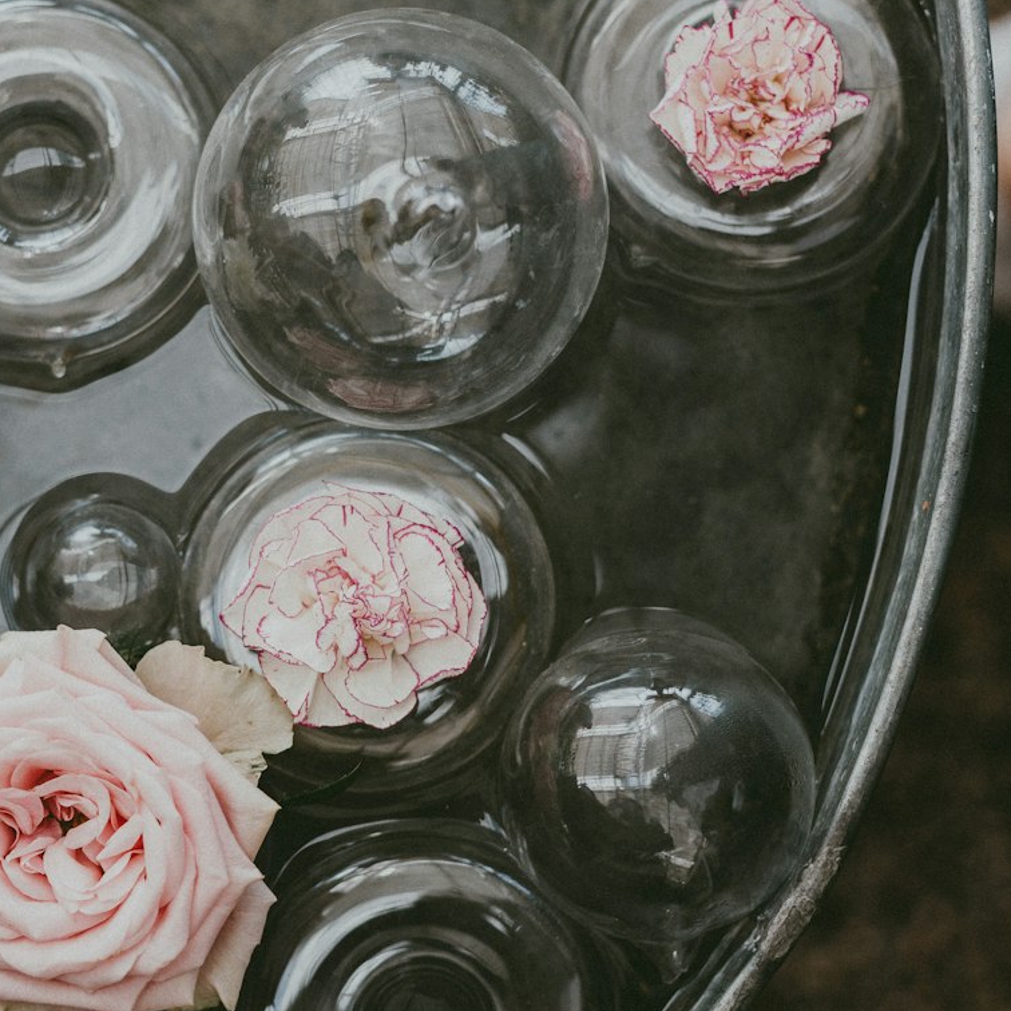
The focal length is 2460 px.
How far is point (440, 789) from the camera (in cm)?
59.6
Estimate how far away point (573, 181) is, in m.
0.54
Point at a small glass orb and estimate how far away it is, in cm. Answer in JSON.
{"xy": [399, 221], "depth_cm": 52.6}
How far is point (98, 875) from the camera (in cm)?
51.3
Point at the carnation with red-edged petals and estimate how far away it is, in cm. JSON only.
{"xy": [357, 606], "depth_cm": 51.9}
